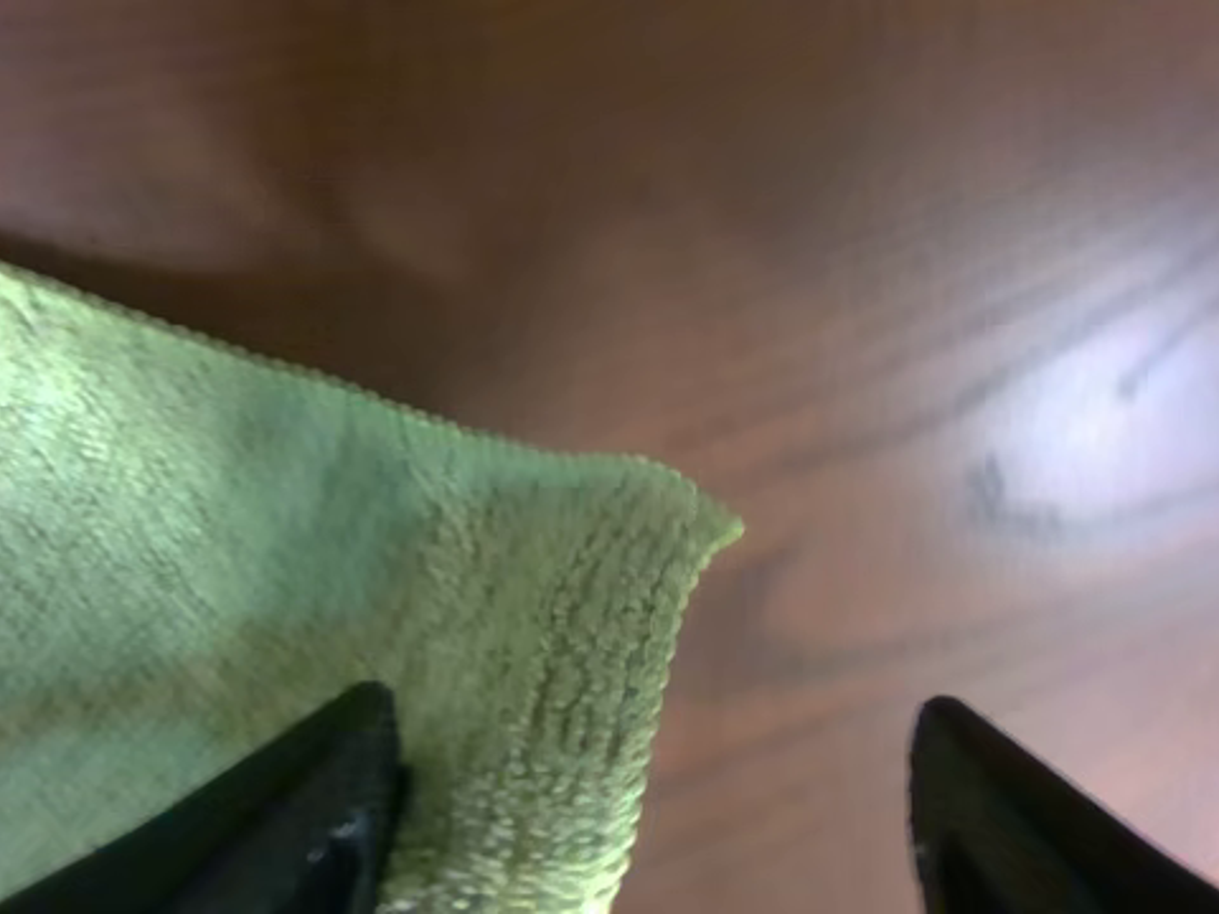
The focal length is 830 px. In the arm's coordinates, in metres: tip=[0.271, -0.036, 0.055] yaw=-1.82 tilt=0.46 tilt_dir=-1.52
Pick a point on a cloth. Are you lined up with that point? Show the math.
Cloth: pixel (179, 542)
Spot straight below the gripper: (632, 729)
Offset right in the picture ~ -0.052 m
Offset up in the picture ~ 0.009 m
Picture right, in the arm's axes = (cos(yaw), sin(yaw)) = (cos(-1.82), sin(-1.82)) = (-0.247, -0.969)
Picture up, in the arm's axes = (-sin(yaw), cos(yaw)) = (0.969, -0.247)
Move = offset right * picture right + offset up * picture up = -0.052 * (-0.247, -0.969) + 0.009 * (0.969, -0.247) = (0.022, 0.048) m
New position = tip + move = (0.271, -0.036) + (0.022, 0.048) = (0.293, 0.012) m
Length of the move = sqrt(0.022**2 + 0.048**2) = 0.053 m
Lined up (within 0.02 m)? 0.053 >= 0.02, so no
